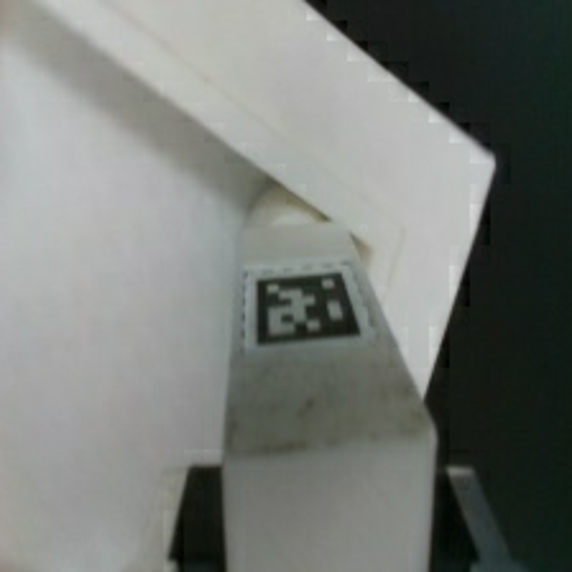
In this image, the depth of the spot at [504, 427] is roughly sixteen centimetres.
Seen from the camera, of the spot at [139, 52] and the spot at [527, 146] the further one is the spot at [527, 146].
The spot at [57, 409] sits fifteen centimetres from the camera.
From the viewpoint of this photo, the spot at [466, 34] is thirteen centimetres away.
